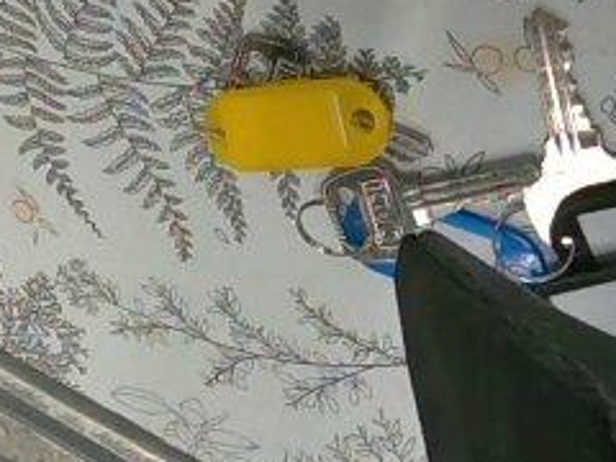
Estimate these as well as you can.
Is the width of the yellow-tagged key at pixel <286, 124> over 1 centimeter?
[A] No
[B] Yes

B

Toward the bare silver key at pixel <576, 160>: must the yellow-tagged key at pixel <286, 124> shift left or right in the frame?
[A] left
[B] right

B

